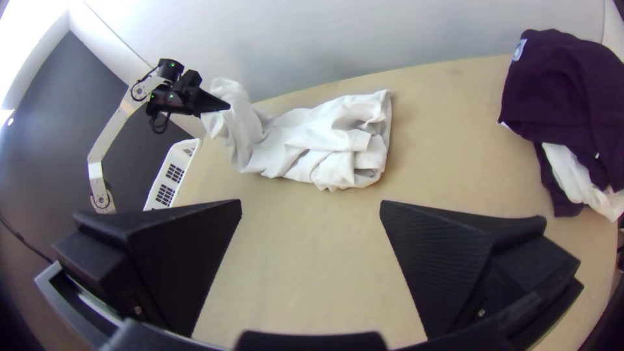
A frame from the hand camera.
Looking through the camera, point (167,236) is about 5.1 centimetres away.
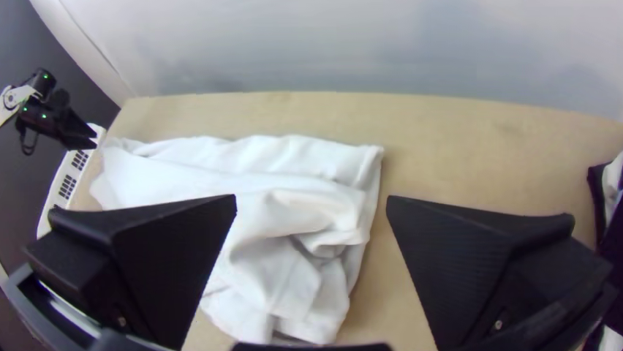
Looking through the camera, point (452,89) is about 37.7 centimetres away.
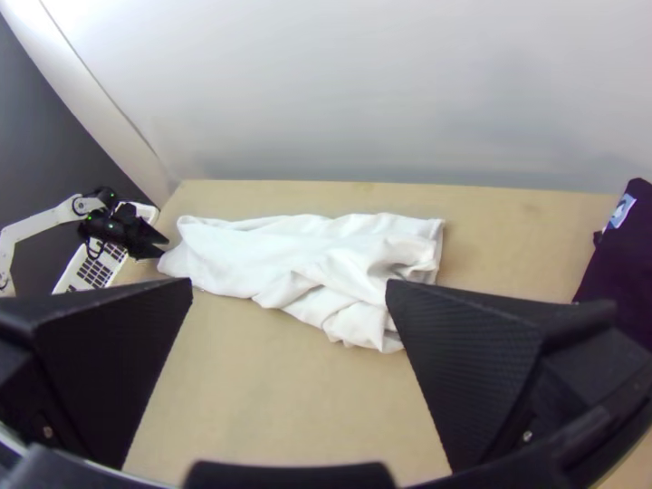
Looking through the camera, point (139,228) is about 57.1 centimetres away.
